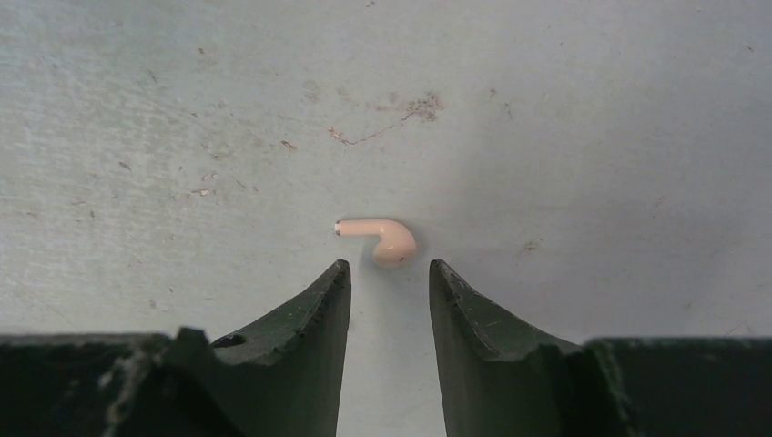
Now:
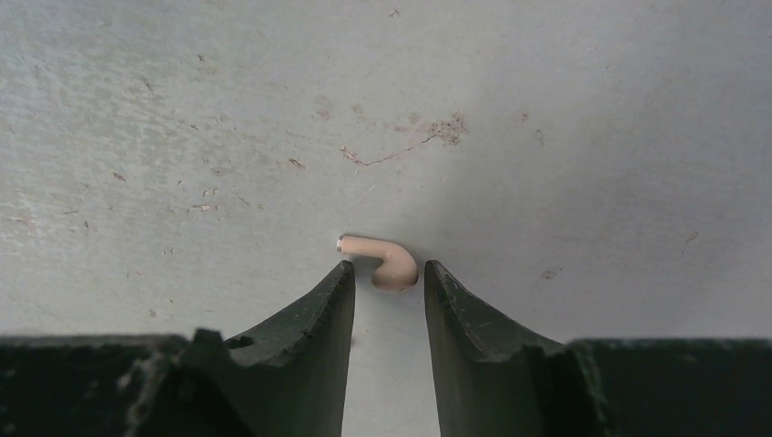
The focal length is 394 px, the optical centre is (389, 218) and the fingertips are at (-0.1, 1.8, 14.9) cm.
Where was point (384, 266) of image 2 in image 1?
[378, 242]
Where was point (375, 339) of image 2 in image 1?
[371, 321]
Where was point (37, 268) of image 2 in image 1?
[44, 261]
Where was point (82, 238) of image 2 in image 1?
[87, 228]
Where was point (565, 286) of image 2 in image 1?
[548, 257]
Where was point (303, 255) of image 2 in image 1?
[297, 236]
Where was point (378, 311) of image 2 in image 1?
[372, 292]
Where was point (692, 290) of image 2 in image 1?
[669, 256]
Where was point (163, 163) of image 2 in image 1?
[166, 150]
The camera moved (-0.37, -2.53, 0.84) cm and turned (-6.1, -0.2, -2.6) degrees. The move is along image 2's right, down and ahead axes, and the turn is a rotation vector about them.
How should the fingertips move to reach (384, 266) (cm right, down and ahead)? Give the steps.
In image 1: (378, 242)
Lens distortion: small
Without the rotation = (378, 242) rotated by (6.1, 0.2, 2.6) degrees = (379, 200)
Parallax in y = 200 - 266 = -66 px
Pixels from centre = 200 - 218 = -18 px
Depth = (focal length * move down - pixels from centre * move ahead) / parallax = (394 * (-2.53) - (-18) * 0.84) / (-66) = (-996.82 - (-15.12)) / (-66) = -981.7 / (-66) = 14.9 cm
Right of the camera = (x - centre x) * depth / focal length = (384 - 389) * 14.9 / 394 = -0.2 cm
Down from the camera = (y - centre y) * depth / focal length = (266 - 218) * 14.9 / 394 = 1.8 cm
Offset = (right, down, depth) - fingertips = (-0.2, 1.8, 14.9) - (-0.1, 1.8, 14.9) = (-0.1, 0.0, 0.0) cm
Would closing now pinch that exact spot? yes
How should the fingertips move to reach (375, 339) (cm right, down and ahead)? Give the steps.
In image 1: (371, 321)
Lens distortion: small
Without the rotation = (371, 321) rotated by (6.1, 0.2, 2.6) degrees = (369, 276)
Parallax in y = 276 - 339 = -63 px
Pixels from centre = 276 - 218 = 58 px
Depth = (focal length * move down - pixels from centre * move ahead) / parallax = (394 * (-2.53) - 58 * 0.84) / (-63) = (-996.82 - 48.72) / (-63) = -1045.54 / (-63) = 16.6 cm
Right of the camera = (x - centre x) * depth / focal length = (375 - 389) * 16.6 / 394 = -0.6 cm
Down from the camera = (y - centre y) * depth / focal length = (339 - 218) * 16.6 / 394 = 5.1 cm
Offset = (right, down, depth) - fingertips = (-0.6, 5.1, 16.6) - (-0.1, 1.8, 14.9) = (-0.5, 3.3, 1.7) cm
Would closing now pinch that exact spot? no
